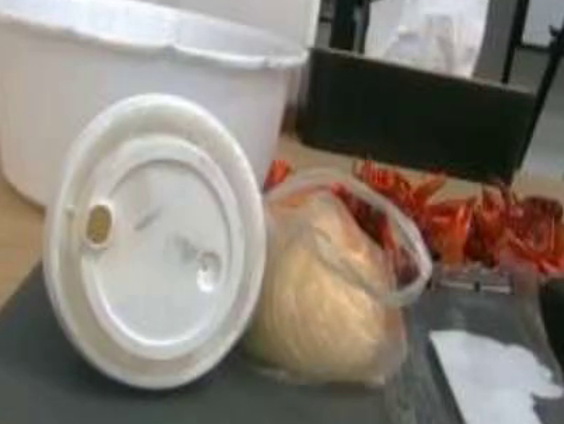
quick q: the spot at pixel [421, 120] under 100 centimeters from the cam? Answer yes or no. Yes.
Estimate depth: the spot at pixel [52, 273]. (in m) About 0.26 meters from the camera.
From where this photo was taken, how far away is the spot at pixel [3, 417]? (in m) Looks like 0.24 meters.
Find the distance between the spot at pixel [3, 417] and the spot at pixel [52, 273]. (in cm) They're about 4 centimeters apart.
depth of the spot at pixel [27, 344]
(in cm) Around 29 centimeters.
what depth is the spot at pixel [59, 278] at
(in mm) Close to 258 millimeters.
